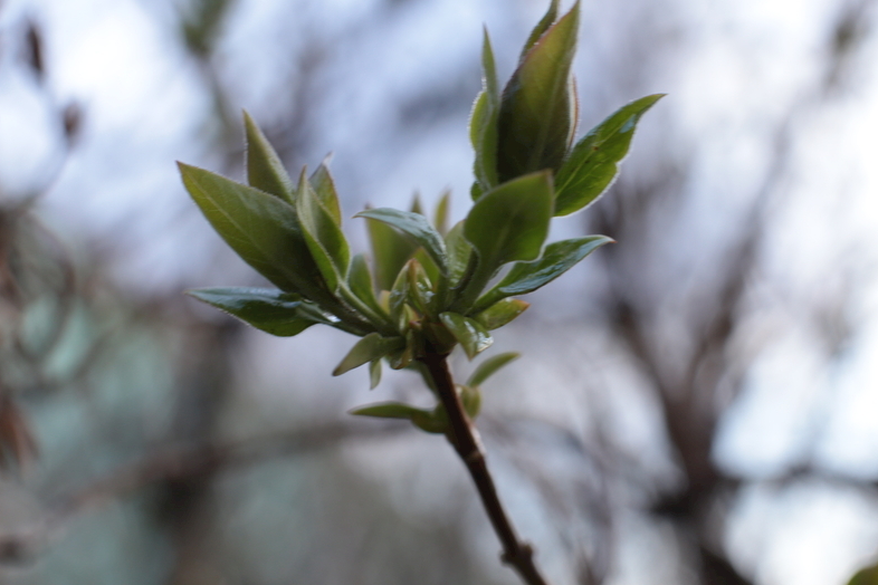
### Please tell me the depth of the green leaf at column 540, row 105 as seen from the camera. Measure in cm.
About 9.0 centimetres.

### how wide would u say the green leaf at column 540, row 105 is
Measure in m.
About 0.008 metres.

